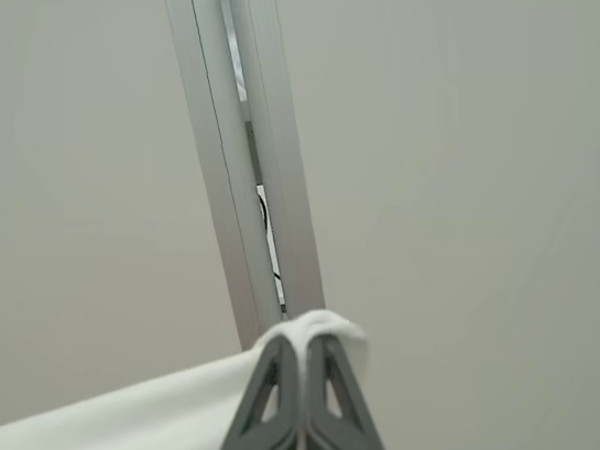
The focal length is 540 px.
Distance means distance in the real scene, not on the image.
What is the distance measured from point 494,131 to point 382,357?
0.18m

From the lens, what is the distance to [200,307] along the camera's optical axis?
1.358 ft

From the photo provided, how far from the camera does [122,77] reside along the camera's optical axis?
38.8cm

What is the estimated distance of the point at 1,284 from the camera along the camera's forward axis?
0.42 meters

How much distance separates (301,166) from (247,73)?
0.248 ft

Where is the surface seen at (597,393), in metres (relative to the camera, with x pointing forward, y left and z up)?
(0.398, -0.222, -0.126)

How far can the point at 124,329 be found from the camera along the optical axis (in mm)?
418

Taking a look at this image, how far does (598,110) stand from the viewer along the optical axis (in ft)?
1.21

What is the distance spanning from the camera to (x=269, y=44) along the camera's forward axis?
1.258ft

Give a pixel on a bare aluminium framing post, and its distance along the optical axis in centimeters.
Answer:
(241,136), 39.8 centimeters

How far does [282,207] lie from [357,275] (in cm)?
7.6

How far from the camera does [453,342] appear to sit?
406mm

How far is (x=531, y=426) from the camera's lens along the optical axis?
408 mm

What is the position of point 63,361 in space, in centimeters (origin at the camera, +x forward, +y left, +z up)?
(42.6, 18.9, -10.9)

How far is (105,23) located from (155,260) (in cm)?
17.1
